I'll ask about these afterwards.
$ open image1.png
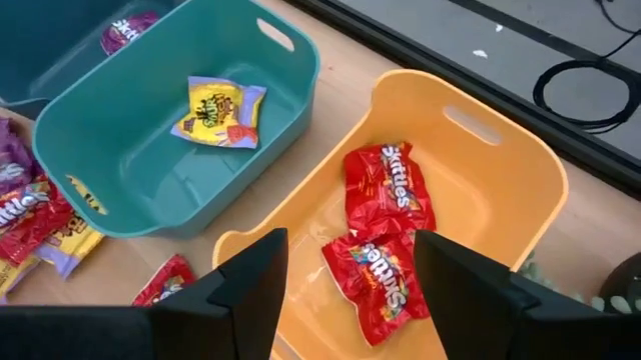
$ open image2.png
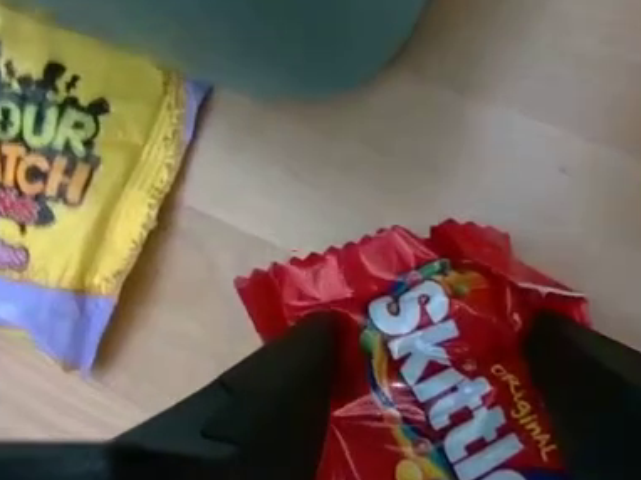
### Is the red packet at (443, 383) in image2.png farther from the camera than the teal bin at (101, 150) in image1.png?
No

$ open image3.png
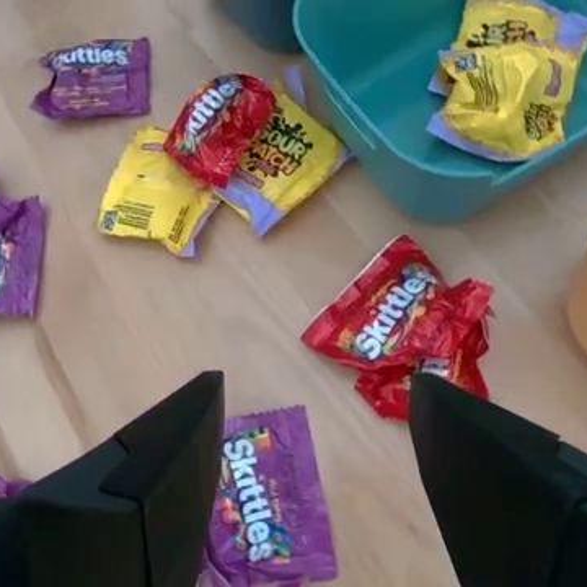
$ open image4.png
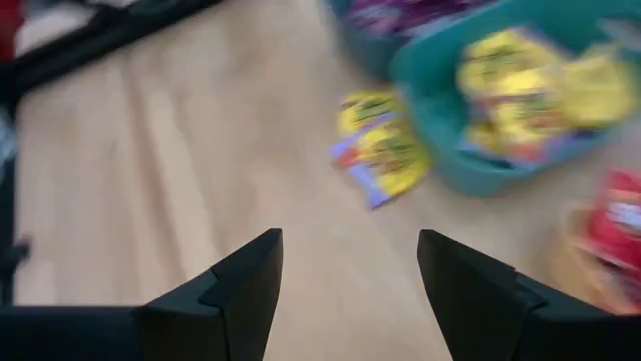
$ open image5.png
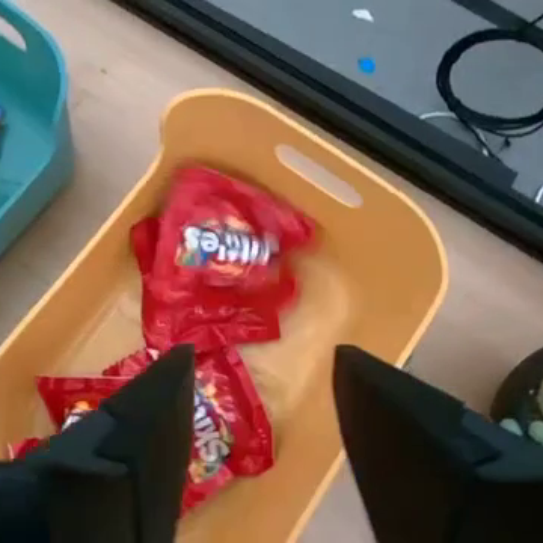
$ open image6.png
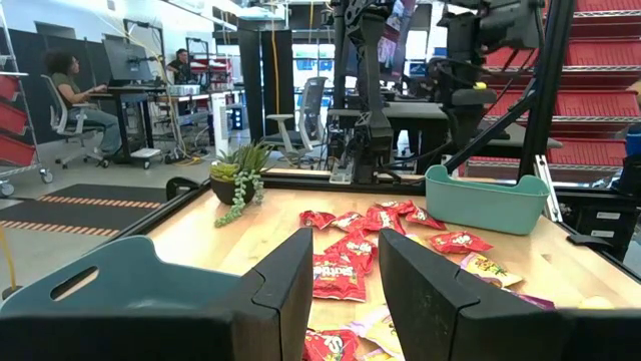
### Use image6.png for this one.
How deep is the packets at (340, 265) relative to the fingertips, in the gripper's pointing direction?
25.7 centimetres

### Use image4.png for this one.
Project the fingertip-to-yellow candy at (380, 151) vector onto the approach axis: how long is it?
22.2 centimetres

